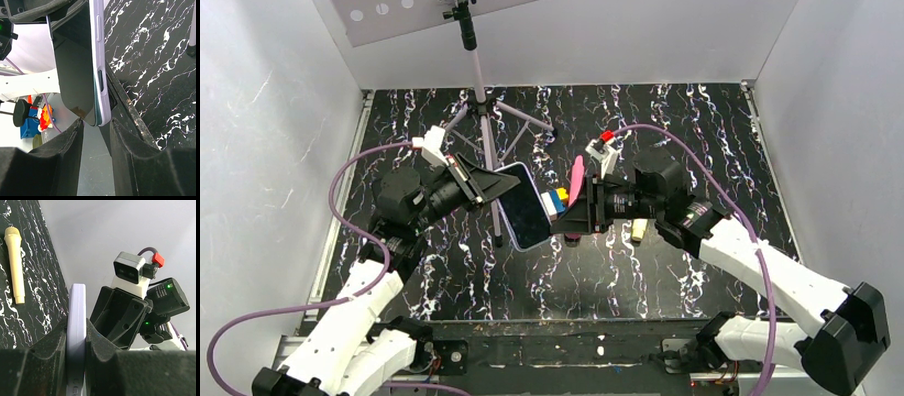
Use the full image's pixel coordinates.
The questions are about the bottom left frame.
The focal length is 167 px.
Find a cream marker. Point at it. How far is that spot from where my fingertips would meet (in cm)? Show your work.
Where the fingertips would meet: pixel (76, 320), depth ~ 14.9 cm
Cream marker: pixel (15, 265), depth ~ 48.4 cm
Forward = object depth - fingertip depth = 48.4 - 14.9 = 33.5 cm
Right of the fingertips ~ -18.1 cm
Down from the fingertips ~ -12.1 cm
Straight-line distance = sqrt(forward**2 + right**2 + down**2) = sqrt(33.5**2 + (-18.1)**2 + (-12.1)**2) = 40.0 cm
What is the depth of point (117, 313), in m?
0.271
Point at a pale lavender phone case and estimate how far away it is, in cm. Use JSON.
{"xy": [76, 316], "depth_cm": 11.4}
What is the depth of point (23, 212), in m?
0.634
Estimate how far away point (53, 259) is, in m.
0.779
